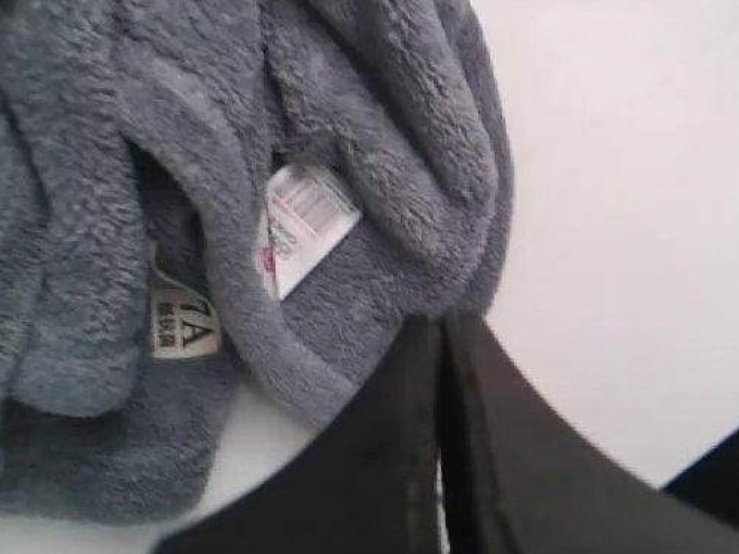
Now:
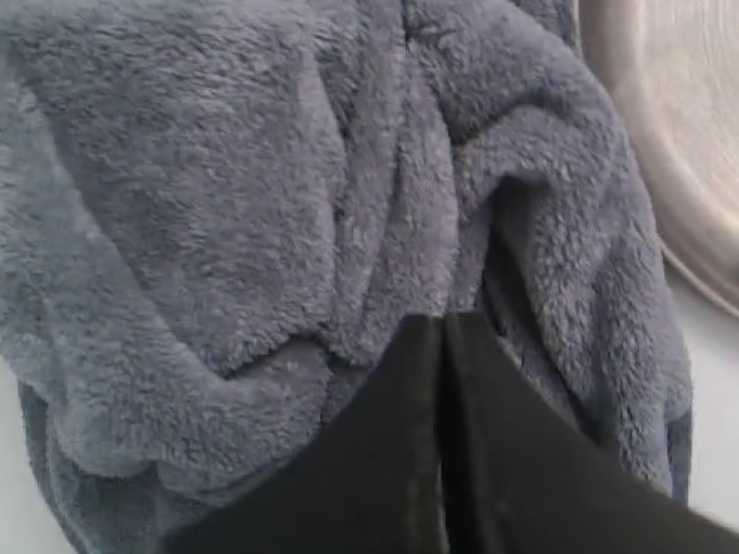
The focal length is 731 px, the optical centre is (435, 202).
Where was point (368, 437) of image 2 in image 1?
on the gripper
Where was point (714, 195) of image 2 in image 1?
out of view
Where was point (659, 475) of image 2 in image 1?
[451, 82]
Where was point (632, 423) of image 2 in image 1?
[397, 11]
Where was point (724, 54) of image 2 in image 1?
out of view
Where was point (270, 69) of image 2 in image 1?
out of view
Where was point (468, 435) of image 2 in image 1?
on the gripper
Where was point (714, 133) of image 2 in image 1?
out of view
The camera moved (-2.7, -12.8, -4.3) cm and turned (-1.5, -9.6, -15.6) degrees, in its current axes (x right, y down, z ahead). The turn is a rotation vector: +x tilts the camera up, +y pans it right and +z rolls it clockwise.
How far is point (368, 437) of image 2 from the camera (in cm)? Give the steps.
In image 1: it moves with the camera, so can't triangulate
Depth ≈ 7.7 cm
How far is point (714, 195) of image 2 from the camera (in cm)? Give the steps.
In image 1: out of view, so can't triangulate
Depth ≈ 26.6 cm
